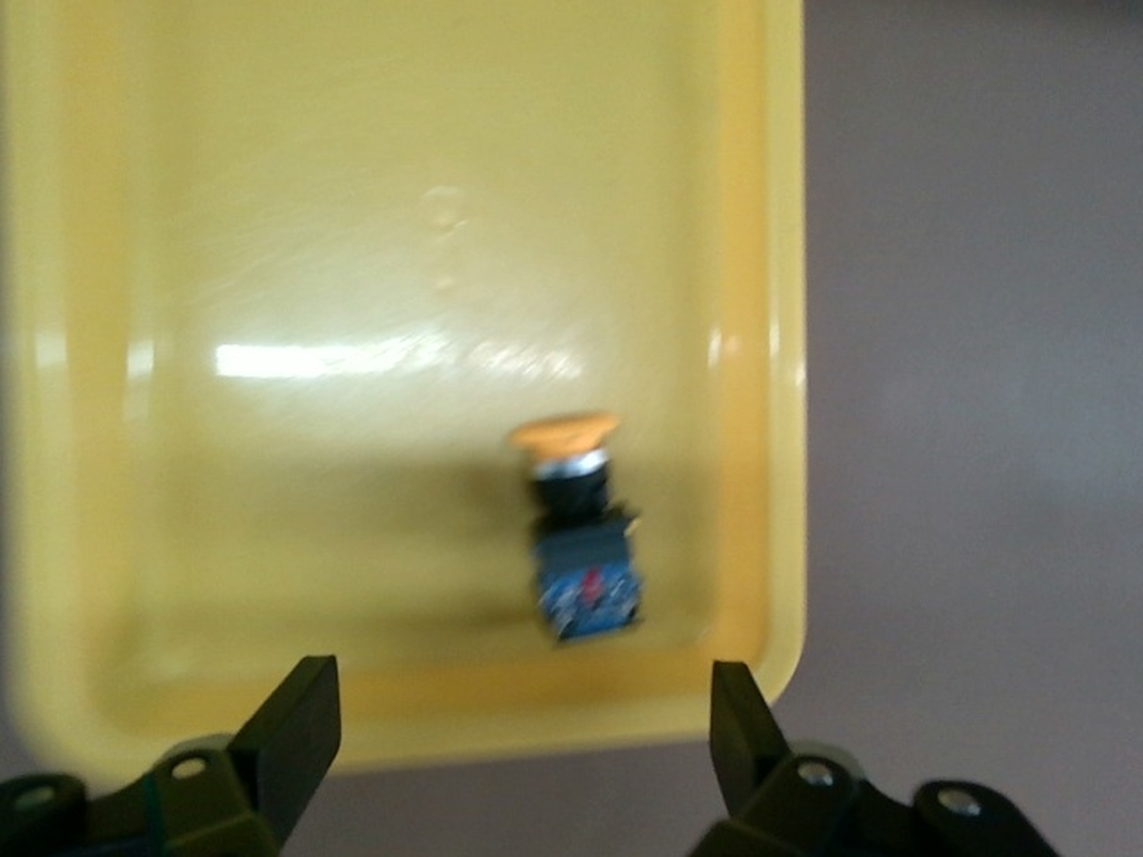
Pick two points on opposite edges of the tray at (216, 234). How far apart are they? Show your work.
Physical span ≈ 26.6 cm
Edges: (11, 393), (804, 386)
Span in pixels = √((804 - 11)² + (393 - 386)²) = 793 px
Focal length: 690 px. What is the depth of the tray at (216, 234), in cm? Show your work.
Distance = focal length × physical span / span in pixels = 690 × 26.6 / 793 = 23.1 cm
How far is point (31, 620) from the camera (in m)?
0.216
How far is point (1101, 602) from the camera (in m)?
0.317
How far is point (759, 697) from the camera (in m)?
0.131
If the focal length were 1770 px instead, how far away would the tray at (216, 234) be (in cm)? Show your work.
Distance = focal length × physical span / span in pixels = 1770 × 26.6 / 793 = 59.4 cm
